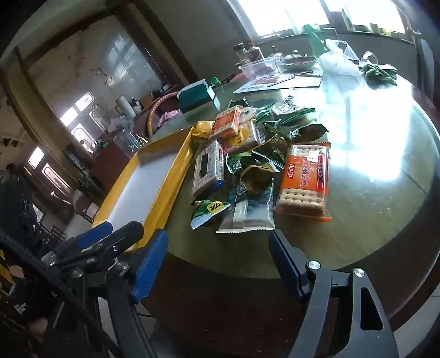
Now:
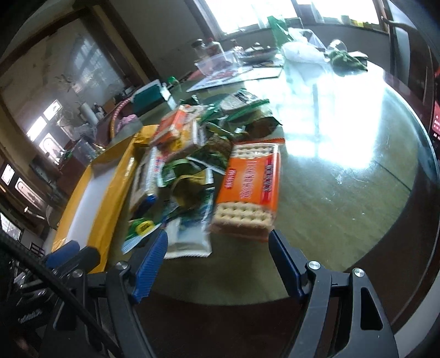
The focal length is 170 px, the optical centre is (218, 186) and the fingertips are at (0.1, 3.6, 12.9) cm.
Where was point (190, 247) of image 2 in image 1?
[256, 224]
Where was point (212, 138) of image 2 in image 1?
[273, 137]
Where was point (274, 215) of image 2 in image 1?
[326, 200]
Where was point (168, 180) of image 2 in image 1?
[236, 168]
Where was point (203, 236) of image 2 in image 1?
[269, 215]
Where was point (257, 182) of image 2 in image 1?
[312, 174]
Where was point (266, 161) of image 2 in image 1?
[318, 160]
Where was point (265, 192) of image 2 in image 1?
[319, 182]
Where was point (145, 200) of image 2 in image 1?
[213, 185]
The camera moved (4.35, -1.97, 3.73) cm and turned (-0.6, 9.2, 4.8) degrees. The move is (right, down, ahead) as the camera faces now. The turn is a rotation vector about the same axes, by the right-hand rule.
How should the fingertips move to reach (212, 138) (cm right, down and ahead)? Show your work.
Same point in image 1: (273, 137)
Lens distortion: too large to triangulate
Estimated depth ~ 20.6 cm
Right of the camera ~ -0.7 cm
Down from the camera ~ -6.0 cm
Offset = (right, down, depth) - fingertips = (-0.7, -6.0, 20.6) - (0.1, 3.6, 12.9) = (-0.8, -9.6, 7.7) cm
Would closing now pinch that exact spot? no
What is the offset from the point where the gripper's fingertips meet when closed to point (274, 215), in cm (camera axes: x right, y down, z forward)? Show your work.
Same point in image 1: (326, 200)
Lens distortion: significant, but it mostly cancels in the depth
Corrected for the turn = (326, 200) rotated by (0.6, -9.2, -4.8) degrees = (292, 190)
Shift in y = 190 - 215 = -25 px
Pixels from centre = 190 - 186 = 4 px
Depth = (focal length * move down - pixels from centre * move ahead) / shift = (170 * (-1.97) - 4 * 3.73) / (-25) = (-334.9 - 14.92) / (-25) = -349.82 / (-25) = 14.0 cm
Right of the camera ~ 4.8 cm
Down from the camera ~ 2.5 cm
Offset = (right, down, depth) - fingertips = (4.8, 2.5, 14.0) - (0.1, 3.6, 12.9) = (4.7, -1.1, 1.1) cm
Would closing now pinch that exact spot? maybe
